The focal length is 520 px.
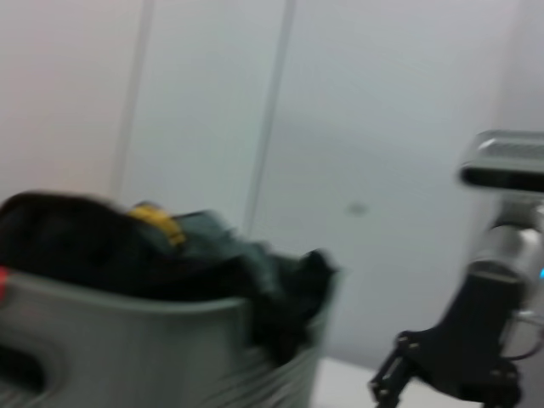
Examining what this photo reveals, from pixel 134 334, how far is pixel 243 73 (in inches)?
24.38

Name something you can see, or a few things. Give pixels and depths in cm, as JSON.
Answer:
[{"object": "box", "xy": [127, 341], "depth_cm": 28.7}]

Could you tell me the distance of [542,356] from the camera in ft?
3.410

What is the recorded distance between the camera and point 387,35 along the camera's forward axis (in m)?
0.890

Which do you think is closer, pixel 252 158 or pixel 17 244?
pixel 17 244

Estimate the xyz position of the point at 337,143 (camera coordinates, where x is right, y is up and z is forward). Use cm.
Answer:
(12.5, 11.2, 90.5)

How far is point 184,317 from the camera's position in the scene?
11.57 inches

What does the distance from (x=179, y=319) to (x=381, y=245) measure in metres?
0.654

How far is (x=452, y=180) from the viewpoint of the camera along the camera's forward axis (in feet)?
2.889

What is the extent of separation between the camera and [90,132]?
1.726 ft

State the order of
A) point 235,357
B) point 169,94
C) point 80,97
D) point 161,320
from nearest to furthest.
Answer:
point 161,320, point 235,357, point 80,97, point 169,94

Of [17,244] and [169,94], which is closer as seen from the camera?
[17,244]

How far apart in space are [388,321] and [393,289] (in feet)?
0.186

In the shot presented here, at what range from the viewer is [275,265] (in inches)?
22.37

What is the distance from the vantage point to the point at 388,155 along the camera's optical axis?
89.4 cm

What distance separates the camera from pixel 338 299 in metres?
0.909

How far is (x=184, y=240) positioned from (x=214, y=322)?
23.0cm

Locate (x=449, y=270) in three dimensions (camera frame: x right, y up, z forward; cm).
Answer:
(31.1, -10.9, 88.5)
